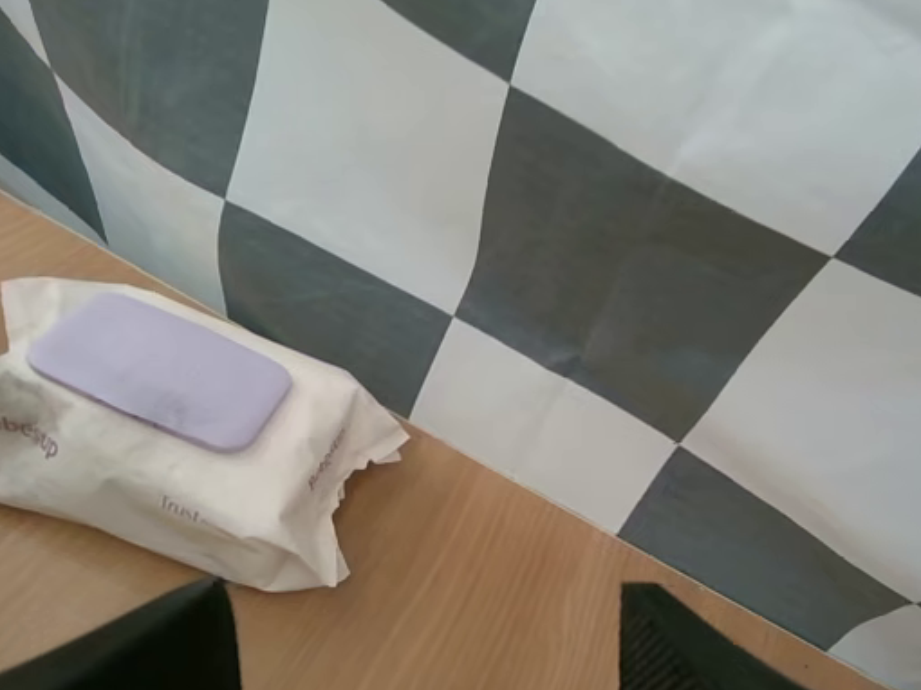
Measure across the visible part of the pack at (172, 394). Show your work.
True size ≈ 12.5 cm
Endpoints: (124, 538), (200, 312)
Size in pixels = √((200 − 124)² + (538 − 312)²) = 238 px
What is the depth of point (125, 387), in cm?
32.6
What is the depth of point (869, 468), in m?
0.354
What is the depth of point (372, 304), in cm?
43.7
